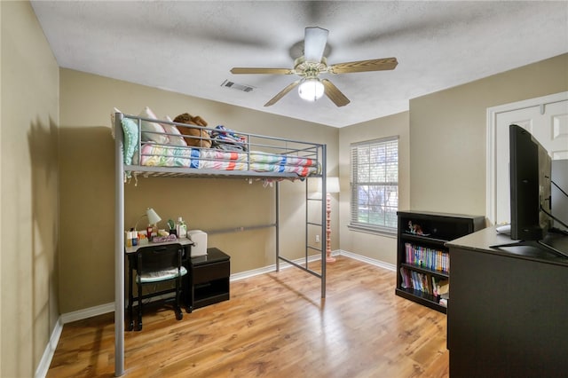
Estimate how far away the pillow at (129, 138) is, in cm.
180.5
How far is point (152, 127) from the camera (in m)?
1.961
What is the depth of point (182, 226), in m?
2.854
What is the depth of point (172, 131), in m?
2.113
